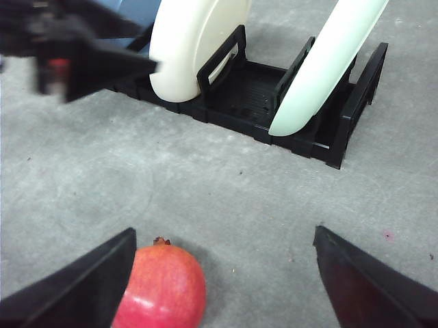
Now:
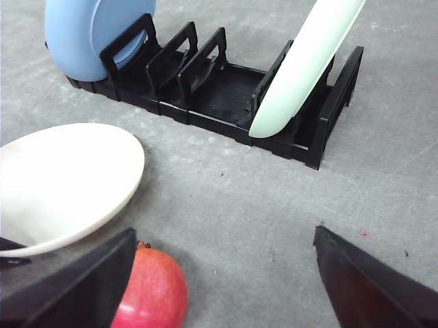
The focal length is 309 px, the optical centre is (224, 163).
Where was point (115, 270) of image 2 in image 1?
on the gripper
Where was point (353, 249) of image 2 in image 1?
on the gripper
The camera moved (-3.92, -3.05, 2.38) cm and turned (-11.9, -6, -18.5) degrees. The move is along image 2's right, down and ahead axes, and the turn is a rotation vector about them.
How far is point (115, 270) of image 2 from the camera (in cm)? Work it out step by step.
Match in image 1: it moves with the camera, so can't triangulate
Depth by eye ≈ 10.3 cm
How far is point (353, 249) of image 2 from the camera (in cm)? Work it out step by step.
Match in image 1: it moves with the camera, so can't triangulate
Depth by eye ≈ 10.4 cm
